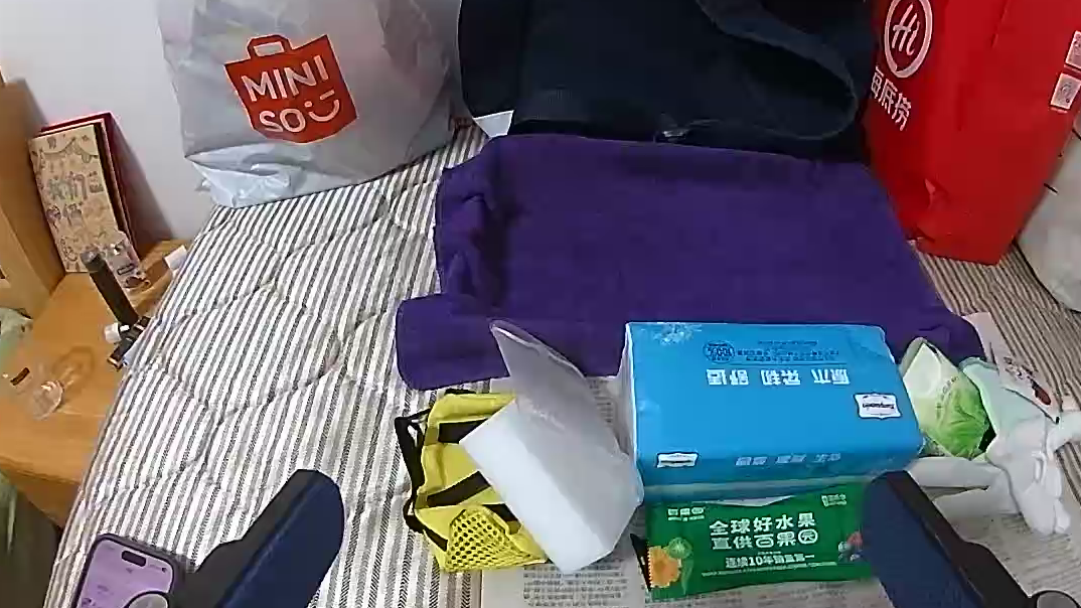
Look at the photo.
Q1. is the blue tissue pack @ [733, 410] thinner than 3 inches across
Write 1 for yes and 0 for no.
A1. 0

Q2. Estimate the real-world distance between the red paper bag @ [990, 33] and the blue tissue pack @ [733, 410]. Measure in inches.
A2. roughly 13.0 inches

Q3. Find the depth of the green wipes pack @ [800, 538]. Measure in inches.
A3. roughly 11.7 inches

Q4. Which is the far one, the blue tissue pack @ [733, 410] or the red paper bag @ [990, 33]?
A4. the red paper bag

